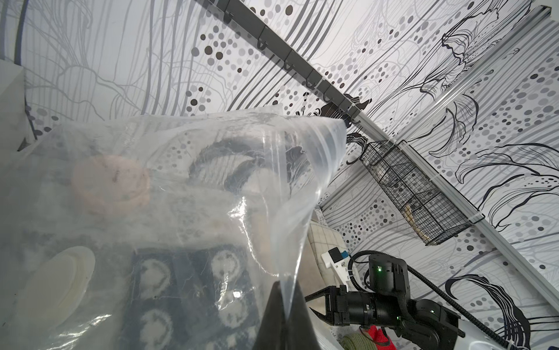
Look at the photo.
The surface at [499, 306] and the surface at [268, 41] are 87.6 cm apart.
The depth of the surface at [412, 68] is 61.1 cm.
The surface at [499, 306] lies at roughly 54.5 cm from the camera.
